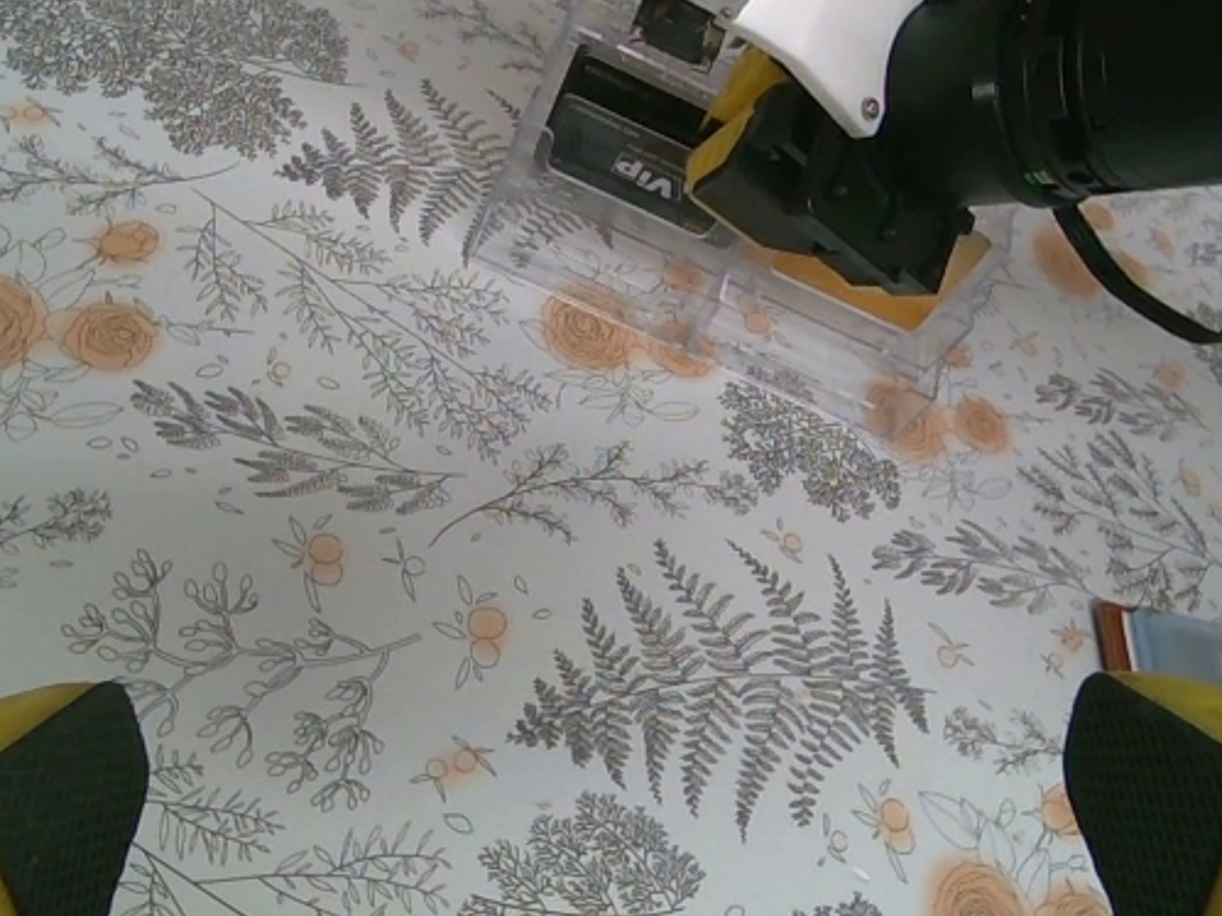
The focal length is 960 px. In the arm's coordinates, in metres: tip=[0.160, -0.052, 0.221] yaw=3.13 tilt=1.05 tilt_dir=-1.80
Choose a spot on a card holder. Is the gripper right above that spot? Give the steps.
Card holder: at (633, 145)
Where the gripper would land: (340, 881)
Gap right in the image ≈ 0.076 m
Gap up in the image ≈ 0.254 m
Image right, in the arm's axes = (cos(yaw), sin(yaw)) = (cos(3.13), sin(3.13)) = (-1.000, 0.012)
Image up, in the arm's axes = (-sin(yaw), cos(yaw)) = (-0.012, -1.000)
Move = gap right × image right + gap up × image up = 0.076 × (-1.000, 0.012) + 0.254 × (-0.012, -1.000) = (-0.079, -0.253) m
New position = tip + move = (0.160, -0.052) + (-0.079, -0.253) = (0.081, -0.305) m
Distance to move = √((-0.079)² + (-0.253)²) = 0.265 m
Lined up (within 0.02 m)? 0.265 ≥ 0.02, so no
